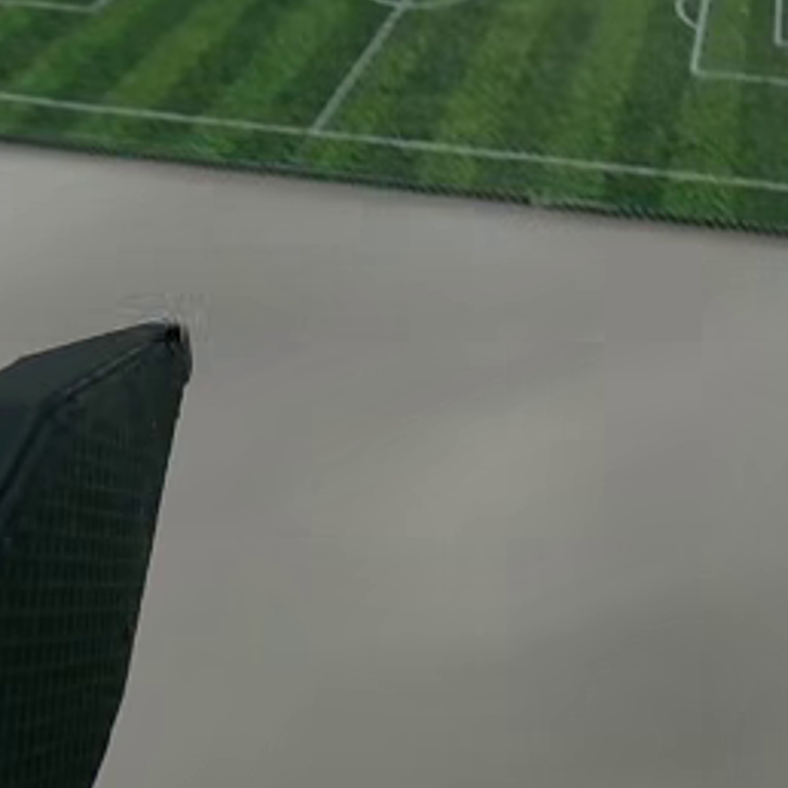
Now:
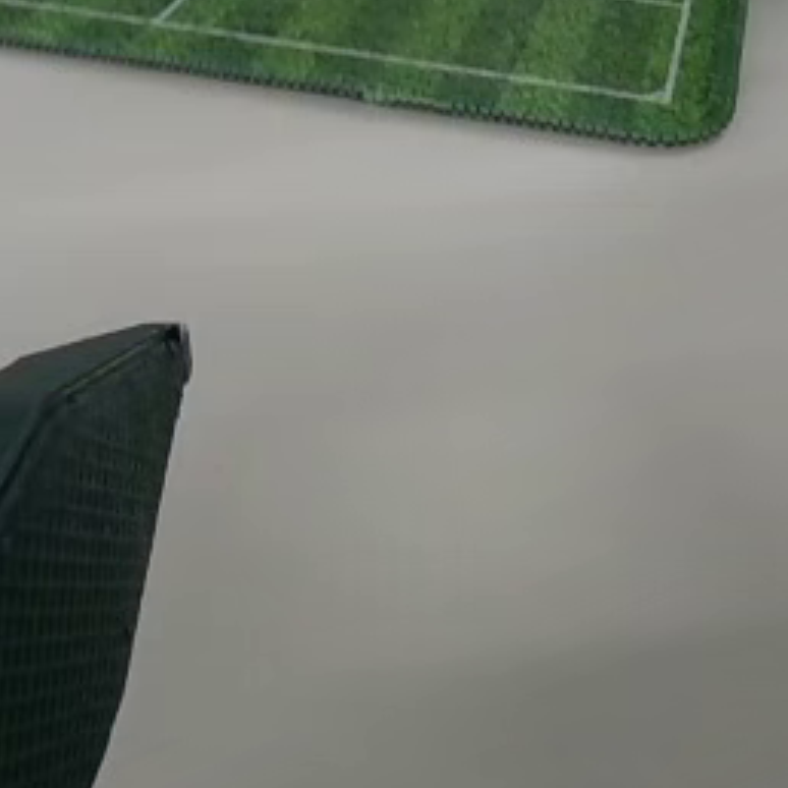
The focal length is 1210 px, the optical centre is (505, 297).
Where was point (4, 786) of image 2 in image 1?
on the gripper
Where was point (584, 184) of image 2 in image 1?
[762, 286]
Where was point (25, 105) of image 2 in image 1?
[205, 228]
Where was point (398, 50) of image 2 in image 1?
[554, 150]
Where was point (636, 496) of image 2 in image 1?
out of view
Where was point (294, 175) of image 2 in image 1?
[479, 291]
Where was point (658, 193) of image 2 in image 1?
out of view
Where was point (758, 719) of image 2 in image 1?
out of view
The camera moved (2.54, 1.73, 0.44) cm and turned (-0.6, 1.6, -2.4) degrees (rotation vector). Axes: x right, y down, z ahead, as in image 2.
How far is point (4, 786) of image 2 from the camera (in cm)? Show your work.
Same point in image 1: it moves with the camera, so can't triangulate
Depth ≈ 6.6 cm
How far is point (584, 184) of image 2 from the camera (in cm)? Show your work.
Same point in image 1: (762, 286)
Lens distortion: small
With the camera's turn undone = (762, 286) rotated by (0.6, -1.6, 2.4) degrees = (727, 283)
Shift in x = 727 - 584 = 143 px
Pixels from centre = 727 - 505 = 222 px
Depth = (focal length × move right - pixels from centre × move ahead) / shift = (1210 × 2.54 - 222 × 0.44) / 143 = (3073.4 - 97.68) / 143 = 2975.72 / 143 = 20.8 cm
